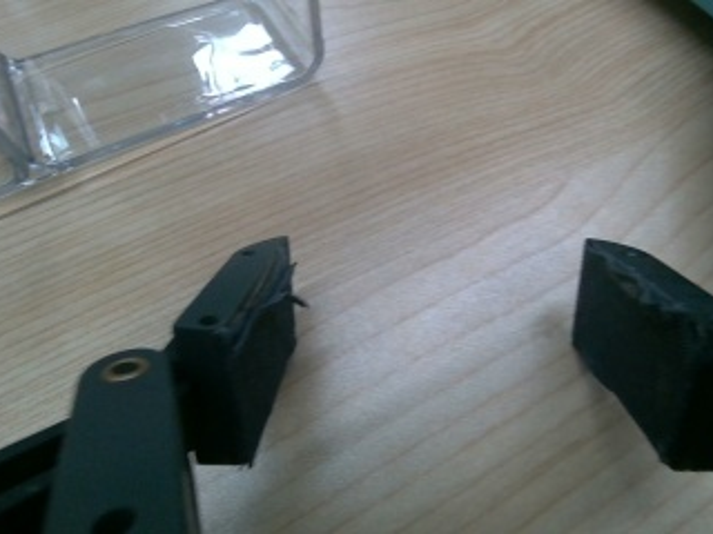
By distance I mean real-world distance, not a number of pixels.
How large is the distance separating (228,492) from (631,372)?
2.97 inches

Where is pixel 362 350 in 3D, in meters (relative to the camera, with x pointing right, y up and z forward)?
(0.001, -0.018, 0.104)

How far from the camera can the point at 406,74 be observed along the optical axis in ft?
0.461

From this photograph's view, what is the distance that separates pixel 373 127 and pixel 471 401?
0.076 m

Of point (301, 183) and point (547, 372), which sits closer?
point (547, 372)

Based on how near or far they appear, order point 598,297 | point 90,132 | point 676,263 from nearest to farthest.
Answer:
point 598,297 → point 676,263 → point 90,132

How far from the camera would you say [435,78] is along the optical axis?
13.9 centimetres

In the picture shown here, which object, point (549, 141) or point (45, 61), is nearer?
point (549, 141)

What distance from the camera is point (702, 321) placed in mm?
59

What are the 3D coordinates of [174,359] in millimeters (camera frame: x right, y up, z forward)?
(-25, -13, 69)

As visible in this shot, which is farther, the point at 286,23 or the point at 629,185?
the point at 286,23

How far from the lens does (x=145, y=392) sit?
0.062 m

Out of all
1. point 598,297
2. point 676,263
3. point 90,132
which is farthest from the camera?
point 90,132

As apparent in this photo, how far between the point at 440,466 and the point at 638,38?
0.139m

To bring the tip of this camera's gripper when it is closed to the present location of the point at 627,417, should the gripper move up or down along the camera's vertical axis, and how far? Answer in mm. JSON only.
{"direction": "down", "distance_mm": 29}

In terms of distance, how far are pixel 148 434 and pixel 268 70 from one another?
0.379 feet

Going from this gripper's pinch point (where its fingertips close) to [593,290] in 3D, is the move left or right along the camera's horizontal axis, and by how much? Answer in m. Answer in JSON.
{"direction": "right", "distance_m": 0.025}

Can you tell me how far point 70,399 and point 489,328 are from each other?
90 mm

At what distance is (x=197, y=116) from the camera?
137 mm

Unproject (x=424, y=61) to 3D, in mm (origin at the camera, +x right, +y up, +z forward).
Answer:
(20, 61, 143)

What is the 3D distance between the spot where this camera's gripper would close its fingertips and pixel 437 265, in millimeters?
3

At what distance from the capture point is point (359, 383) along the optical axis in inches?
3.99

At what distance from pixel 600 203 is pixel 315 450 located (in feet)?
0.293

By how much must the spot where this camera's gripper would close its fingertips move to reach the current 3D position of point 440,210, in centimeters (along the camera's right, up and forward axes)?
(0.4, 1.6, 0.8)

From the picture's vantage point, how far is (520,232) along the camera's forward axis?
11.5 cm

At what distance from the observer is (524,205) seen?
0.118 metres

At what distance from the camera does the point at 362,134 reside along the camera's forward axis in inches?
5.17
